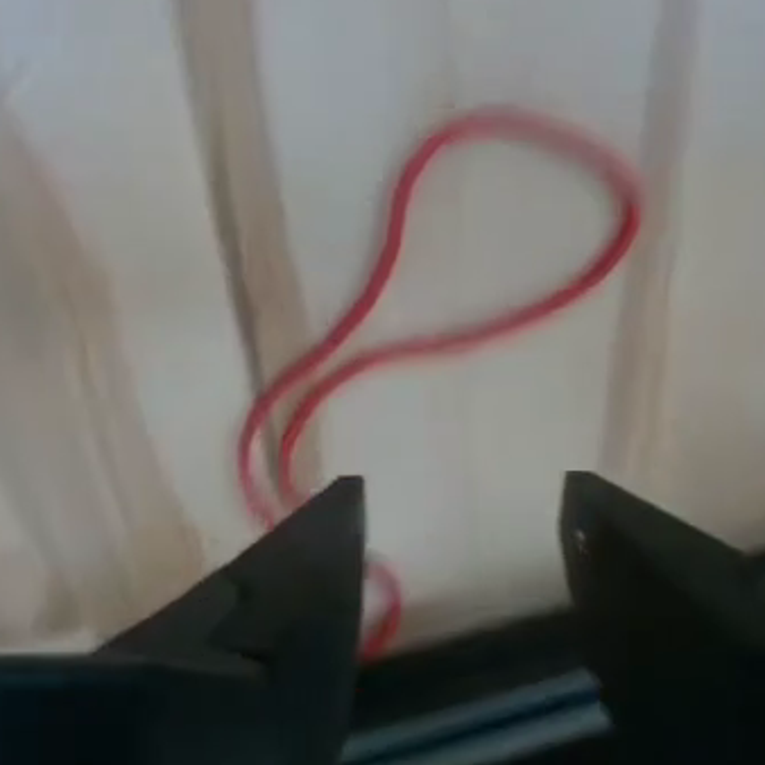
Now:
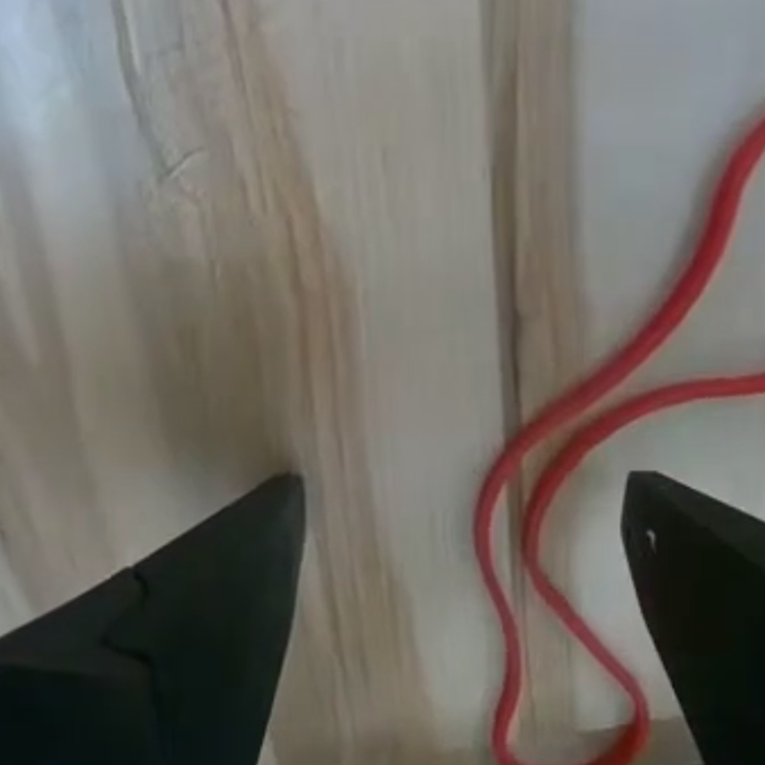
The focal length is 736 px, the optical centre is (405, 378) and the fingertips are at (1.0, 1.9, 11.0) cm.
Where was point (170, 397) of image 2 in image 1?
out of view
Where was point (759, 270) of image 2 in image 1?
[435, 259]
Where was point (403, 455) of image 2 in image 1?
[174, 416]
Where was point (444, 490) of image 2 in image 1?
[210, 439]
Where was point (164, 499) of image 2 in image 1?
out of view
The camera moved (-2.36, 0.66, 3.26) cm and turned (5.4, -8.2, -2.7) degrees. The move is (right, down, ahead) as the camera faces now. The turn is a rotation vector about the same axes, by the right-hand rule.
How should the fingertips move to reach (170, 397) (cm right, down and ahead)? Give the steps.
Match in image 1: out of view, so can't triangulate
Depth: about 9.8 cm
Right of the camera = (x - centre x) * depth / focal length = (170 - 405) * 9.8 / 736 = -3.1 cm
Down from the camera = (y - centre y) * depth / focal length = (397 - 378) * 9.8 / 736 = 0.3 cm
Offset = (right, down, depth) - fingertips = (-3.1, 0.3, 9.8) - (1.0, 1.9, 11.0) = (-4.1, -1.6, -1.2) cm
Between the fingers? no
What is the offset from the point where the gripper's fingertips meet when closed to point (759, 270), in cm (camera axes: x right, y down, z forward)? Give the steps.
Match in image 1: (435, 259)
Lens distortion: small
Without the rotation = (435, 259) rotated by (-5.4, 8.2, 2.7) degrees = (545, 332)
Parallax in x = 545 - 759 = -214 px
Pixels from centre = 545 - 405 = 140 px
Depth = (focal length * move right - pixels from centre * move ahead) / parallax = (736 * (-2.36) - 140 * 3.26) / (-214) = (-1736.96 - 456.4) / (-214) = -2193.36 / (-214) = 10.2 cm
Right of the camera = (x - centre x) * depth / focal length = (759 - 405) * 10.2 / 736 = 4.9 cm
Down from the camera = (y - centre y) * depth / focal length = (270 - 378) * 10.2 / 736 = -1.5 cm
Offset = (right, down, depth) - fingertips = (4.9, -1.5, 10.2) - (1.0, 1.9, 11.0) = (3.9, -3.4, -0.8) cm
Between the fingers? no
